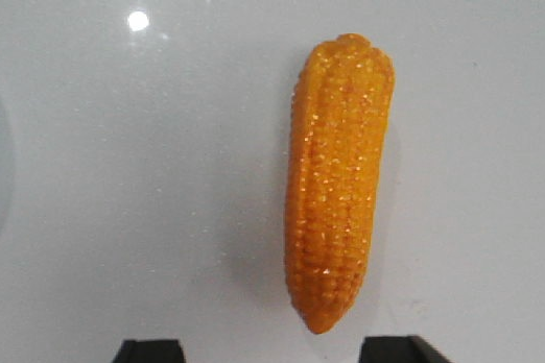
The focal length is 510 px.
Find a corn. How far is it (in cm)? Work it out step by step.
Pixel: (342, 94)
Opposite edges: (309, 329), (351, 34)
Apparent size = √((351 - 309)² + (329 - 34)²) = 298 px
Physical size ≈ 13.5 cm
Distance = focal length · physical size / apparent size = 510 · 13.5 / 298 = 23.1 cm
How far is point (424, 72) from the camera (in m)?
0.273
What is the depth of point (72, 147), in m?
0.266
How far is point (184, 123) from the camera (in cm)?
26.8
